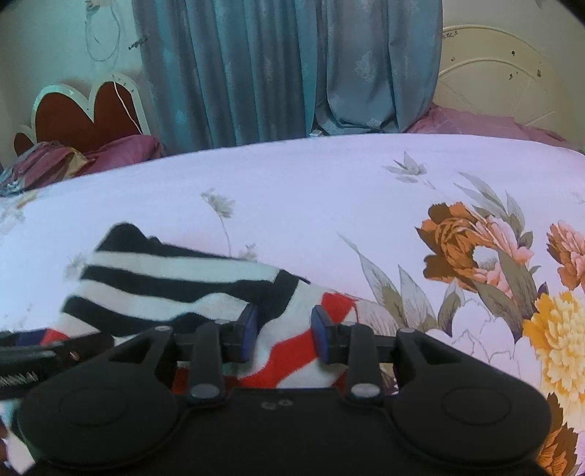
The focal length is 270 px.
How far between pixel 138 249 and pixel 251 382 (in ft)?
0.508

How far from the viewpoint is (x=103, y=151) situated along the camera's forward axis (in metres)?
1.335

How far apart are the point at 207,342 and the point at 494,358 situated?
0.188 m

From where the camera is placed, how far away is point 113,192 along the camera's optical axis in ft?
1.165

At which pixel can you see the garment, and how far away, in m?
[165, 282], 0.186 m

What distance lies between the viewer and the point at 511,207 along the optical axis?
0.777 ft

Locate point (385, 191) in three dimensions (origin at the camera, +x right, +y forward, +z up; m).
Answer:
(0.107, 0.279, 0.063)

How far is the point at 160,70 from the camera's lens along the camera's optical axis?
1.096 m

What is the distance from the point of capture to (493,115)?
44.99 inches

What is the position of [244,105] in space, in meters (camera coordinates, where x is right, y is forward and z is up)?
(-0.212, 1.236, 0.731)

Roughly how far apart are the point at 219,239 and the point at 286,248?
67mm

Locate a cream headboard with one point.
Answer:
(494, 81)

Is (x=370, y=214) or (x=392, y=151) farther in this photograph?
(x=392, y=151)

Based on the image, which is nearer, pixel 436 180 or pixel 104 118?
pixel 436 180

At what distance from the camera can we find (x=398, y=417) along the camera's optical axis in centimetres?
4.6

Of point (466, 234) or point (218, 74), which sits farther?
point (218, 74)

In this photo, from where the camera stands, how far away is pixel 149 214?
298mm

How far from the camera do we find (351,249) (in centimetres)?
22.8

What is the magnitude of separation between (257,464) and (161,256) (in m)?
0.196
